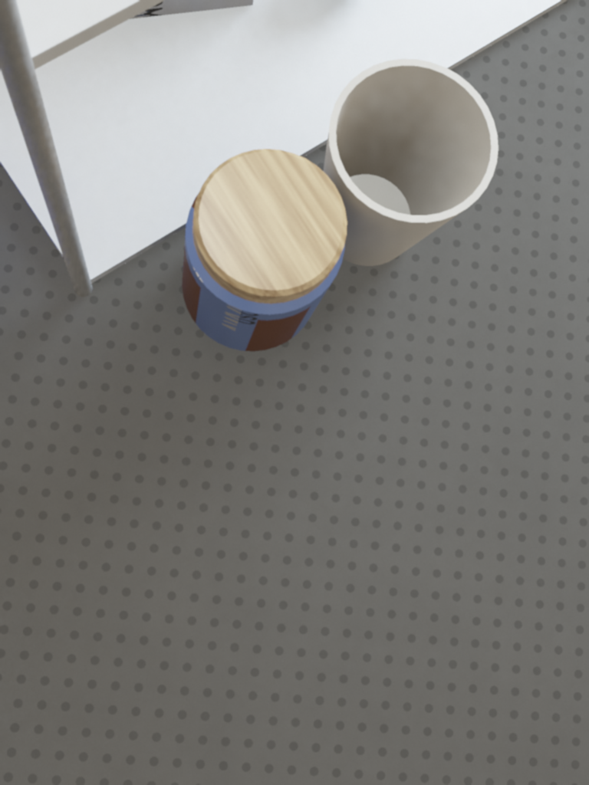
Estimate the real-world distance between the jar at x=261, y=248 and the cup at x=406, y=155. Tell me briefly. Just about 12.5 cm.
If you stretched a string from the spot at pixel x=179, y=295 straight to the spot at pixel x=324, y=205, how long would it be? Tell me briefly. 11.4 cm or so.
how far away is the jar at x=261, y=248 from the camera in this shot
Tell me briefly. Somewhere near 37.4 cm.
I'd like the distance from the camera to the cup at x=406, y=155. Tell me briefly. 46.2 cm, roughly.
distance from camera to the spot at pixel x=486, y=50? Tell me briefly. It's about 51.2 cm away.
